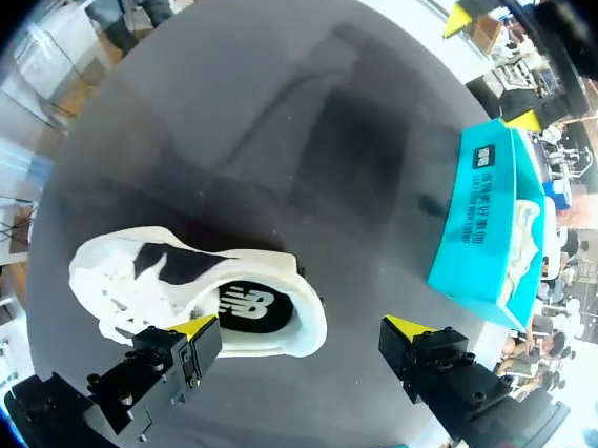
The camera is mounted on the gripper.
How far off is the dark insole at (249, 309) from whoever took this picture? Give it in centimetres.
20cm
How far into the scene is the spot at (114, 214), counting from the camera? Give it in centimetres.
20cm
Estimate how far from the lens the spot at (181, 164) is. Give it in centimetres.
23cm
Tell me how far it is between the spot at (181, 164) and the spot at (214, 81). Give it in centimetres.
13cm
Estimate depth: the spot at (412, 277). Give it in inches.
12in
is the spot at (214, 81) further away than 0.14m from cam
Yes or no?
Yes
